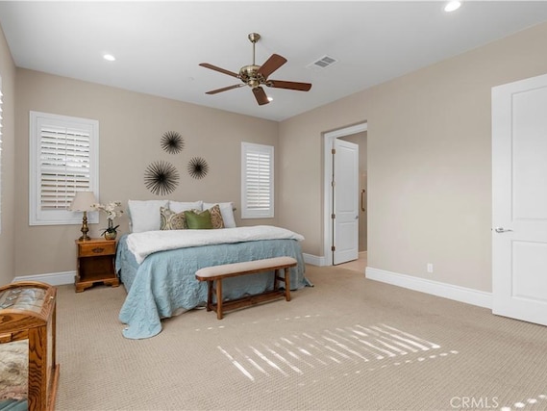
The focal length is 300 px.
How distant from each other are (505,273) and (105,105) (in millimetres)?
5391

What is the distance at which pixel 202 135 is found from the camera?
205 inches

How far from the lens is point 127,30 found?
295cm

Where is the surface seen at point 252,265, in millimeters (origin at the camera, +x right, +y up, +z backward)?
(-227, -641, -3183)

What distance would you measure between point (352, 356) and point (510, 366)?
1.07m

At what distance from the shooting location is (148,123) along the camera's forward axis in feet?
15.4

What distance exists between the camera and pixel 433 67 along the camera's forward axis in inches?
143

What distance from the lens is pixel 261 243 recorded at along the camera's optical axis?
144 inches

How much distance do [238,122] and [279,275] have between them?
10.6ft

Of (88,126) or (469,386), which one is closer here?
(469,386)

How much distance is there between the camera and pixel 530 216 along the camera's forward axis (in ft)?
9.07

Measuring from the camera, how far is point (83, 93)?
4.17 meters

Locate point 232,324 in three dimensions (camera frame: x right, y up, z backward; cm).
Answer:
(-39, -111, -277)

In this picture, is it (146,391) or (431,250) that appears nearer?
(146,391)

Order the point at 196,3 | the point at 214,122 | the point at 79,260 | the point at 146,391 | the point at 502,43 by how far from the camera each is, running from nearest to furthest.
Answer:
the point at 146,391
the point at 196,3
the point at 502,43
the point at 79,260
the point at 214,122

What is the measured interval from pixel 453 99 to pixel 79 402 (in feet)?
14.3

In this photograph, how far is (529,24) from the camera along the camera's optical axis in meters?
2.83

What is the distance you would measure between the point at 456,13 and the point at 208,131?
386 cm

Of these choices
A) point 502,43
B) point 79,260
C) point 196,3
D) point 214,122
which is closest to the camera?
point 196,3

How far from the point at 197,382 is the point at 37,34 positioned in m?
3.66

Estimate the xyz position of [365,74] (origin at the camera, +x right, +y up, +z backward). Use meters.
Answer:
(1.23, 1.74, -3.93)

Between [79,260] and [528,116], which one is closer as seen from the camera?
[528,116]

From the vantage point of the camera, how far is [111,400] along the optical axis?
5.57 ft
